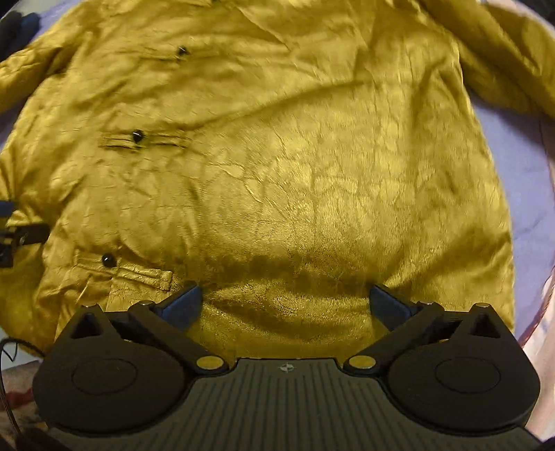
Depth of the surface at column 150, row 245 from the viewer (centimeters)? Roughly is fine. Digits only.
14
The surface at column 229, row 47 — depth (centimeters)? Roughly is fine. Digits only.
16
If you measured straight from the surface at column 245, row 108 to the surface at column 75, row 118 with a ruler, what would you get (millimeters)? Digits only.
150
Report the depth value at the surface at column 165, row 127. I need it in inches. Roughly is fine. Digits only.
6
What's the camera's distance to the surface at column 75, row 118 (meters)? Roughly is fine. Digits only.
0.15
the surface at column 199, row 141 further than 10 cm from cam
yep
